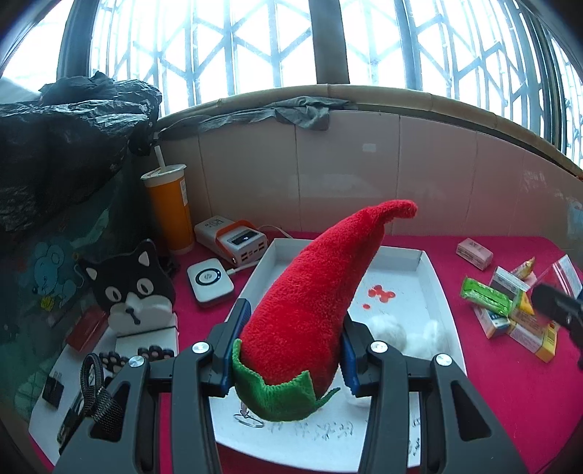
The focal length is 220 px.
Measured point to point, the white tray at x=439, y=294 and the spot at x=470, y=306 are 3 in apart.
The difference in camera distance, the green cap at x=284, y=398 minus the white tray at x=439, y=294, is -7 in.
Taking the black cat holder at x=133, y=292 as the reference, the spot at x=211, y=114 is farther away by 5 in.
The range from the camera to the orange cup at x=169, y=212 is 14 in.
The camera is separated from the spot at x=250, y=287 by 11 in.
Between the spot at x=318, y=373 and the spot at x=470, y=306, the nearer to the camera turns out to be the spot at x=318, y=373.
